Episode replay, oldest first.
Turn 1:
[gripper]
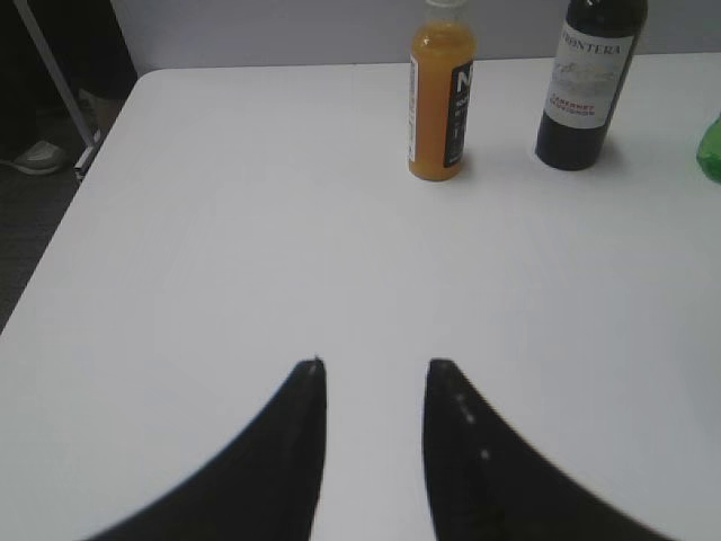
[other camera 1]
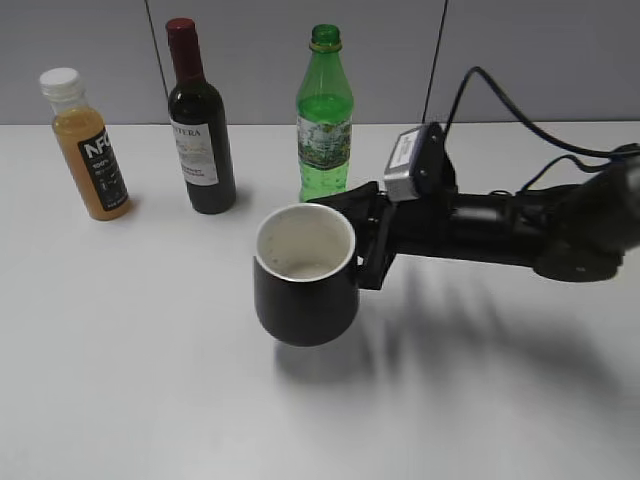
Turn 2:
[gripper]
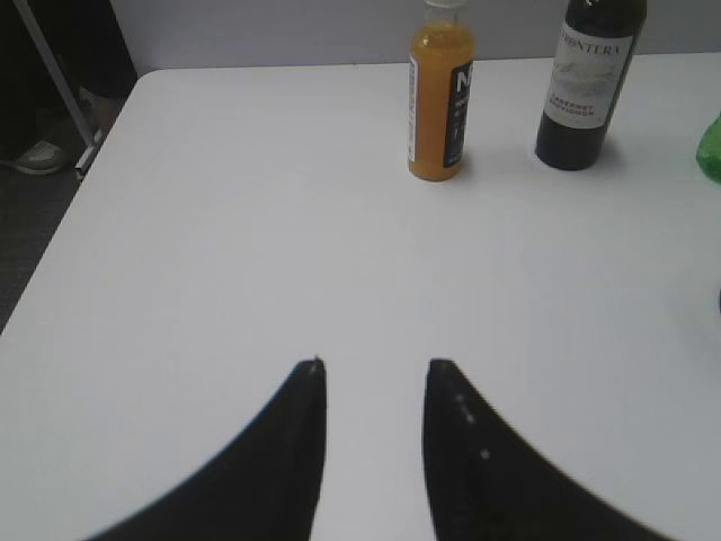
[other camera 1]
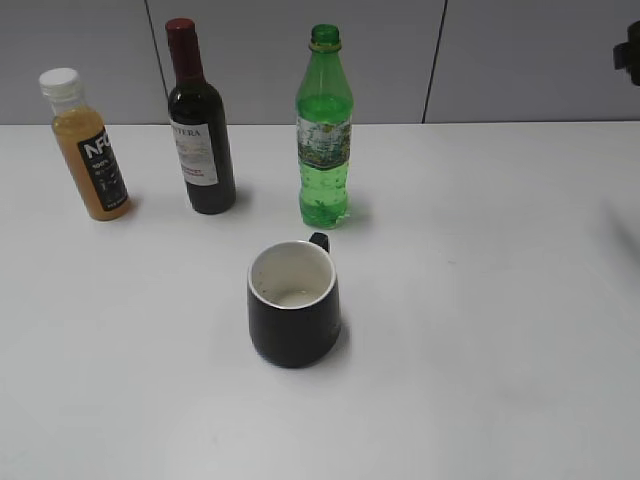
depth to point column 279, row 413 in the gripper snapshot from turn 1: 9.2 cm
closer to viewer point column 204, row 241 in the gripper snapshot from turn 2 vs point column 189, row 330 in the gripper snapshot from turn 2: point column 189, row 330 in the gripper snapshot from turn 2
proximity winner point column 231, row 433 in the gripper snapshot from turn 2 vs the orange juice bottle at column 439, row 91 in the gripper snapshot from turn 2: point column 231, row 433 in the gripper snapshot from turn 2
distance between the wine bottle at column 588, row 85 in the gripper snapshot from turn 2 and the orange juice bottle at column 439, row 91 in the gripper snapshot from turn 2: 11.9 cm
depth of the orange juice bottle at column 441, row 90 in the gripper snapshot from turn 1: 44.4 cm
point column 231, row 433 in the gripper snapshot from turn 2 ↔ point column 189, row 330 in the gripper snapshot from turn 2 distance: 8.7 cm
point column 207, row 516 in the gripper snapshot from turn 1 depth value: 6.5 cm
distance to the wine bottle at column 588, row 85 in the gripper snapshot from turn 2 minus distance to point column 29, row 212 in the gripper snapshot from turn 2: -120.8 cm
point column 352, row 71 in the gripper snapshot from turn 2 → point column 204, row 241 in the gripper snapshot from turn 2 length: 30.1 cm
